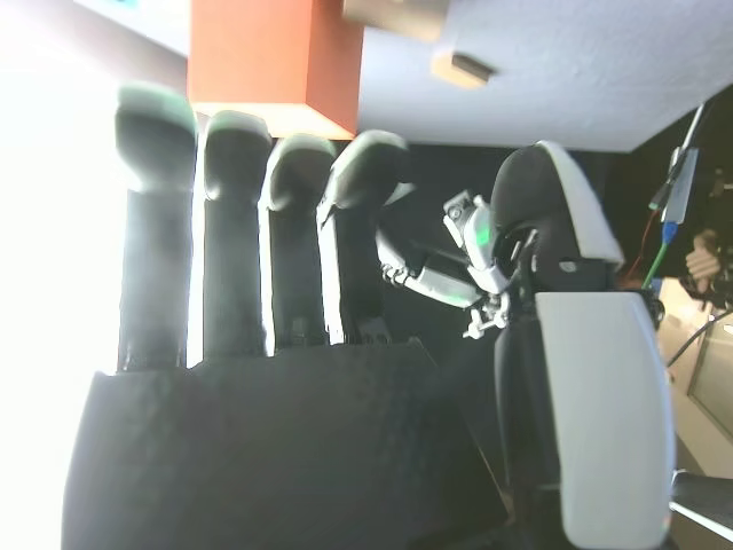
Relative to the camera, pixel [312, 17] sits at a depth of 23.4 cm.
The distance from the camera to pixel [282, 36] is 23.9 cm.
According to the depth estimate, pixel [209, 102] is 26.1 cm from the camera.
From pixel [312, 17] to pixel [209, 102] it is 9.4 cm.
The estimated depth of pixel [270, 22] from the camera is 23.9 cm.
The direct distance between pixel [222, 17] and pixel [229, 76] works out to 4.1 cm.
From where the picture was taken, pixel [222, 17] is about 24.8 cm away.
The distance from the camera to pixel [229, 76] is 25.3 cm.
